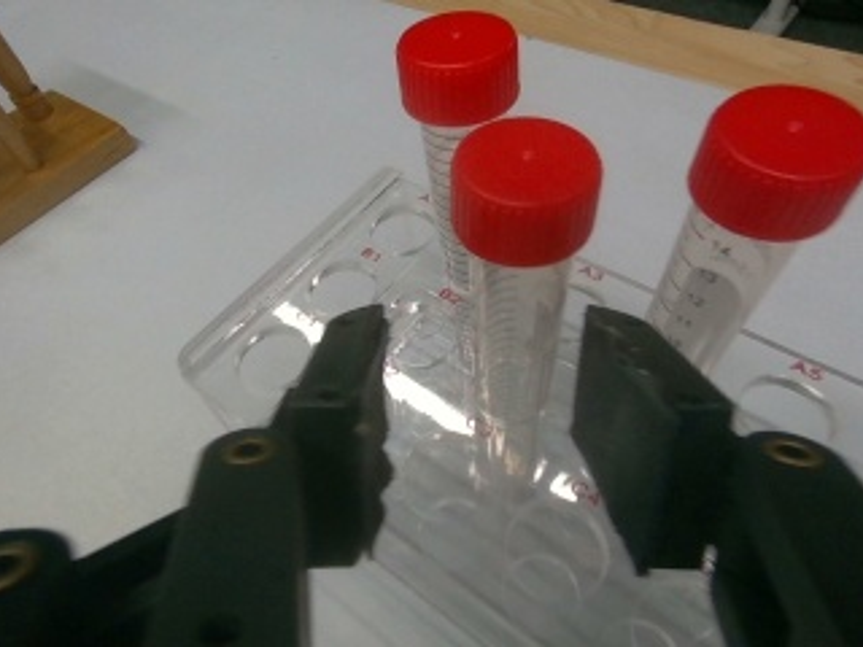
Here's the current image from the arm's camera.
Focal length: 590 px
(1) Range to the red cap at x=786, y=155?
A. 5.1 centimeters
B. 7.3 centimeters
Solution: B. 7.3 centimeters
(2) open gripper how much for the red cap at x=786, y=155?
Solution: 1.9 centimeters
